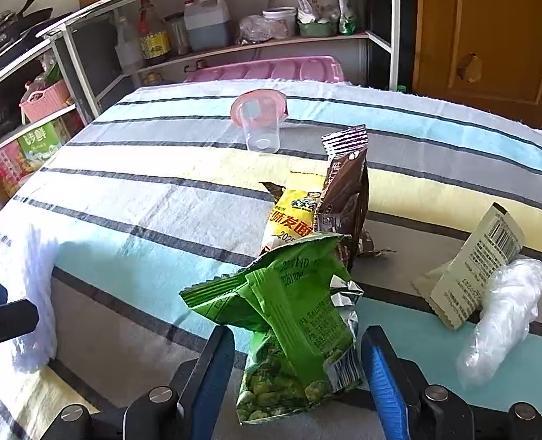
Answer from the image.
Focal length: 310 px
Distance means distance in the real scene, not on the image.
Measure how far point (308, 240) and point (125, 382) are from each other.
11.1 centimeters

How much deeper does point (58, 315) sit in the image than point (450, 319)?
4.5 centimeters

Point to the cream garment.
I can't see the cream garment here.

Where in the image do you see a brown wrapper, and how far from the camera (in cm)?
(346, 191), 13.9 centimeters

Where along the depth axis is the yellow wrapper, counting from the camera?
14.8 centimeters

